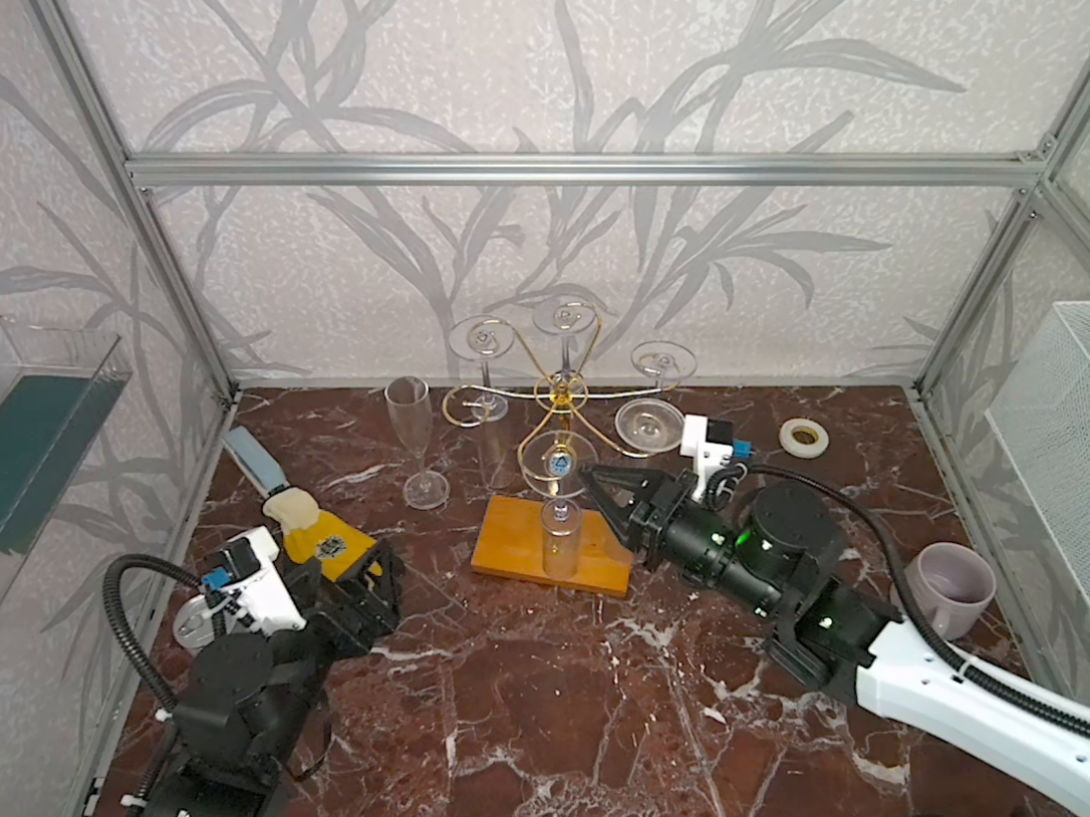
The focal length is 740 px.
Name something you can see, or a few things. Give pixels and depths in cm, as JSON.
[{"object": "back-right clear wine glass", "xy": [663, 363], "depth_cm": 80.0}, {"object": "back-left clear wine glass", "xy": [479, 343], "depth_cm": 79.6}, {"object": "white tape roll", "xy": [800, 438], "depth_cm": 116.2}, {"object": "back-centre clear wine glass", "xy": [559, 317], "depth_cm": 83.0}]
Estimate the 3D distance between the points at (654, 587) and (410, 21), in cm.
75.9
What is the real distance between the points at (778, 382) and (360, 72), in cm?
79.3
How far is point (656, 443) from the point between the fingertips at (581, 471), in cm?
8.8
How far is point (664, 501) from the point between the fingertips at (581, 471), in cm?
10.1
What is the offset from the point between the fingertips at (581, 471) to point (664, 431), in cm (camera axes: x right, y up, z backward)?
8.5, 3.8, -5.0
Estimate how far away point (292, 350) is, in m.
1.227
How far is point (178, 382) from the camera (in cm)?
114.8
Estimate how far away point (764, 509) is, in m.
0.547
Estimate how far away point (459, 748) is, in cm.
86.2
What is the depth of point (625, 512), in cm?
63.6
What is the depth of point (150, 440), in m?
1.066
